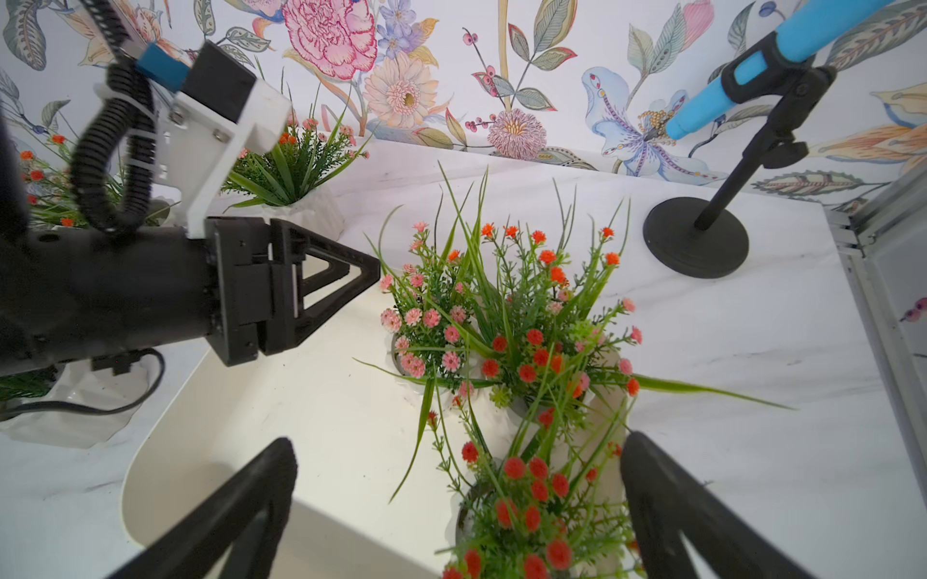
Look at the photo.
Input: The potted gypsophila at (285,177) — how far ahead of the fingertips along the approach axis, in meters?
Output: about 0.298 meters
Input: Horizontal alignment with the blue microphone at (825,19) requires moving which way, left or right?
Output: right
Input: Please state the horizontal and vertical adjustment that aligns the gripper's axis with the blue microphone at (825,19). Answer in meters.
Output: right: 0.265 meters / up: 0.139 meters
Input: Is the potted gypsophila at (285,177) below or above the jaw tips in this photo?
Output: above
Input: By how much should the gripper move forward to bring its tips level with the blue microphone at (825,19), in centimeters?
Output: about 22.4 centimeters
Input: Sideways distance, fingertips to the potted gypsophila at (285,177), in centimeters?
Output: left: 18.6 centimeters
